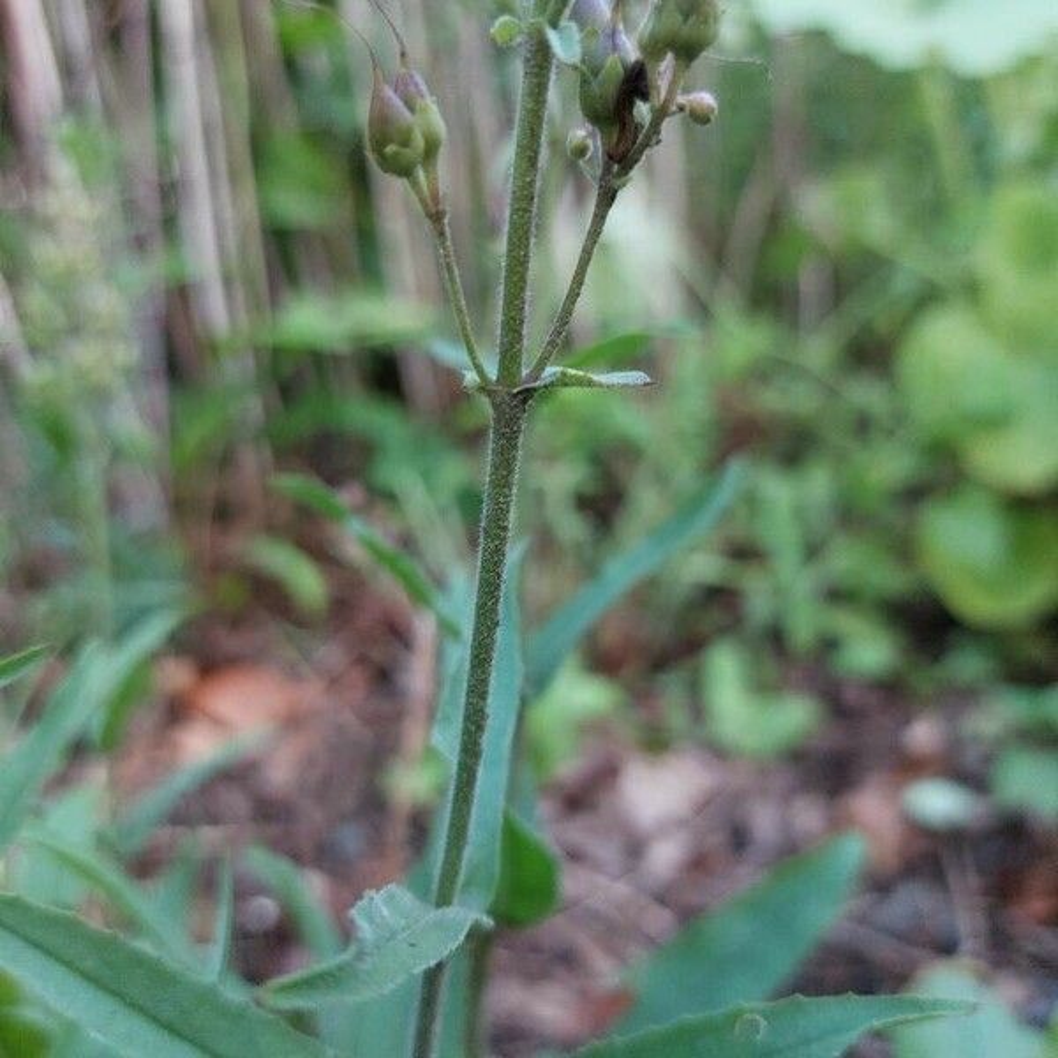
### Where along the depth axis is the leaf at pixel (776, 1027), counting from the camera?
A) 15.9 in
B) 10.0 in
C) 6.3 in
C)

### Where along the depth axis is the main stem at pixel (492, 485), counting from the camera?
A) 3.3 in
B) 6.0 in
B)

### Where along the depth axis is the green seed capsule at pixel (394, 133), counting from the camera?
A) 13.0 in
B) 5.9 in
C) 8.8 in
B)

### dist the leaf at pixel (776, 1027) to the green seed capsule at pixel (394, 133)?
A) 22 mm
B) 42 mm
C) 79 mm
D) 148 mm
C)

